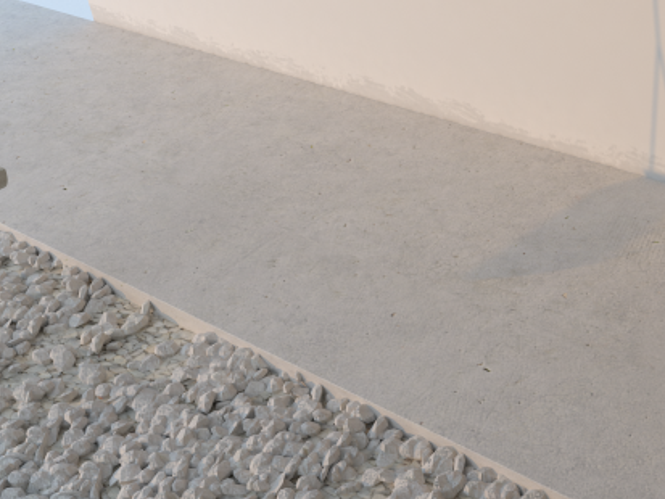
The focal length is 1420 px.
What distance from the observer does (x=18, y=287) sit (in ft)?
12.5

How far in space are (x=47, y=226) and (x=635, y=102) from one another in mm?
1636

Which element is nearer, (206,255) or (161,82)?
(206,255)

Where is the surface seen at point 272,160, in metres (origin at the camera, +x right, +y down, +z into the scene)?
(-0.17, -0.25, 4.11)

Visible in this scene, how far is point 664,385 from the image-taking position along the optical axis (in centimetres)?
282

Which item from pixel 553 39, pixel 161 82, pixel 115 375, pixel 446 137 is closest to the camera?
pixel 115 375

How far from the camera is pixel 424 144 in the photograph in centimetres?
402

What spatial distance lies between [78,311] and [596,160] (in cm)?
139

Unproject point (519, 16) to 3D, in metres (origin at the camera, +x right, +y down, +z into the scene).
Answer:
(0.49, -0.60, 3.70)

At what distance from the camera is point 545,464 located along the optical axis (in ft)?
8.77

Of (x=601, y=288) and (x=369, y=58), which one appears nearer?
(x=601, y=288)

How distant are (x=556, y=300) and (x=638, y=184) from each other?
559 mm

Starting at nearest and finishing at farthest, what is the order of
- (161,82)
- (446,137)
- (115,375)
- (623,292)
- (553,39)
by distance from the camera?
1. (623,292)
2. (115,375)
3. (553,39)
4. (446,137)
5. (161,82)

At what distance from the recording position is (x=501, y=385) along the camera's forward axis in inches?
115

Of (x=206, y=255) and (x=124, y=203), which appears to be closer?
(x=206, y=255)

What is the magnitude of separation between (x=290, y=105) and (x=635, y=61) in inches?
51.4

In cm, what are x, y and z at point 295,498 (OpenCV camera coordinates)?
(-7, 49, 279)

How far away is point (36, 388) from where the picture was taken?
131 inches

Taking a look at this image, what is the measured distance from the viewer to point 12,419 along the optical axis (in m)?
3.29

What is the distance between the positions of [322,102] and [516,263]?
125 cm

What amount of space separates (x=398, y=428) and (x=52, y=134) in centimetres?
206

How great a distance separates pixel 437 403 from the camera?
9.59 ft

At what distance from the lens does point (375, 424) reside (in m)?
2.92
